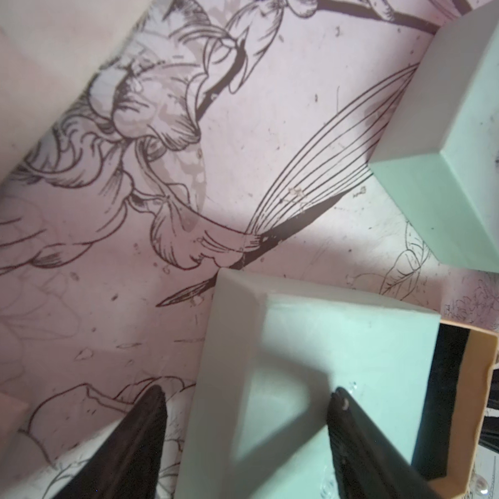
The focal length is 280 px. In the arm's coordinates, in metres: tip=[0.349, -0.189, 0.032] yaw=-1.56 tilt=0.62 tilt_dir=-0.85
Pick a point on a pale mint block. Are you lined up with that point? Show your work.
Pale mint block: at (298, 338)
Spot straight below the gripper: (247, 403)
Gap right in the image ≈ 0.009 m
Gap up in the image ≈ 0.025 m
Image right, in the arm's axes = (cos(yaw), sin(yaw)) = (cos(-1.56), sin(-1.56)) = (0.011, -1.000)
Image up, in the arm's axes = (-sin(yaw), cos(yaw)) = (1.000, 0.011)
Move = gap right × image right + gap up × image up = 0.009 × (0.011, -1.000) + 0.025 × (1.000, 0.011) = (0.025, -0.009) m
Goal = tip + move = (0.349, -0.189) + (0.025, -0.009) = (0.374, -0.198) m
Distance to move = √(0.025² + (-0.009)²) = 0.027 m
Lined up (within 0.02 m)? 0.027 ≥ 0.02, so no
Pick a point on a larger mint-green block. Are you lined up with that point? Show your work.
Larger mint-green block: at (470, 141)
Spot straight below the gripper: (247, 403)
Gap right in the image ≈ 0.099 m
Gap up in the image ≈ 0.089 m
Image right, in the arm's axes = (cos(yaw), sin(yaw)) = (cos(-1.56), sin(-1.56)) = (0.011, -1.000)
Image up, in the arm's axes = (-sin(yaw), cos(yaw)) = (1.000, 0.011)
Move = gap right × image right + gap up × image up = 0.099 × (0.011, -1.000) + 0.089 × (1.000, 0.011) = (0.090, -0.098) m
Goal = tip + move = (0.349, -0.189) + (0.090, -0.098) = (0.439, -0.287) m
Distance to move = √(0.090² + (-0.098)²) = 0.133 m
Lined up (within 0.02 m)? 0.133 ≥ 0.02, so no
